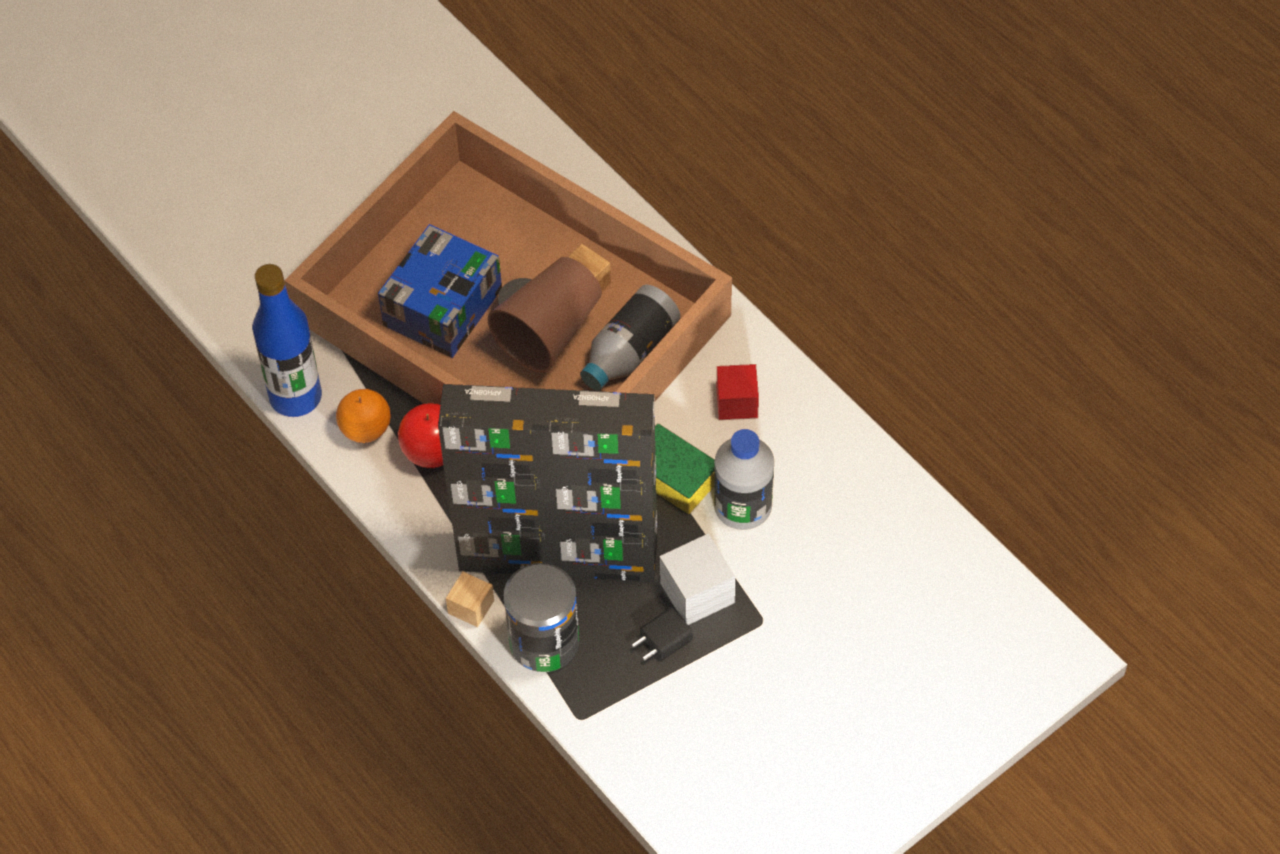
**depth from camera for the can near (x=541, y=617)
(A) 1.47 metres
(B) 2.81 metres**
B

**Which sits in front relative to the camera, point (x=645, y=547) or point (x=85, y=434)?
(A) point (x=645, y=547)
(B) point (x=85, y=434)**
A

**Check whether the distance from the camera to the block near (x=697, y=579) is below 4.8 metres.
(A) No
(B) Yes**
B

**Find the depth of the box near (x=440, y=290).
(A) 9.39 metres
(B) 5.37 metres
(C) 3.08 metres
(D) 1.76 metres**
C

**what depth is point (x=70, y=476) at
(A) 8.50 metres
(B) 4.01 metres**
B

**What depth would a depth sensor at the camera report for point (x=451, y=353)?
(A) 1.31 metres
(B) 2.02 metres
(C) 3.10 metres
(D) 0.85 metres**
C

